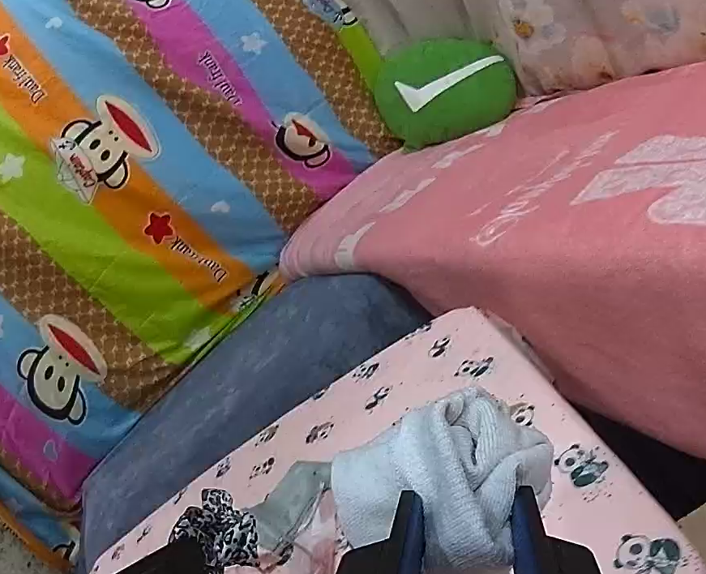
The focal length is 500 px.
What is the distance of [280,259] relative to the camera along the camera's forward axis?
1171 millimetres

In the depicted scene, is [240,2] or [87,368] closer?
[87,368]

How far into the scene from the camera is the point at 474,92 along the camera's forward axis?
114.1 centimetres

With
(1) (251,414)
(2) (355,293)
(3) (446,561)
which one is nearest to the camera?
(3) (446,561)

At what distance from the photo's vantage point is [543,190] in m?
0.55

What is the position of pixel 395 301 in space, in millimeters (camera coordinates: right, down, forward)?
(69, 23, 828)

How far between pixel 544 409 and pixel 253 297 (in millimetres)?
902

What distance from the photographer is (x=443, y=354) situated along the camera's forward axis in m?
0.47

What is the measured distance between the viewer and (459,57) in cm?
116.4

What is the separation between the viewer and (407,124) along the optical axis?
123.3cm

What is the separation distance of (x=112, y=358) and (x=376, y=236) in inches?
23.96

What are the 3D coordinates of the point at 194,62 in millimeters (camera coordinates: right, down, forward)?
(-371, -507, 1011)

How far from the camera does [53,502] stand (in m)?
0.89

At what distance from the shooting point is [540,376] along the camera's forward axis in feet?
1.20

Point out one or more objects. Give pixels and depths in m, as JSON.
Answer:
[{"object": "pale blue sock", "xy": [456, 467], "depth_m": 0.109}]

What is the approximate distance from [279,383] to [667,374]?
0.56 metres

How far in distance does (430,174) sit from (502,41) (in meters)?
0.48

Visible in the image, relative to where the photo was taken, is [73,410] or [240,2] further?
[240,2]
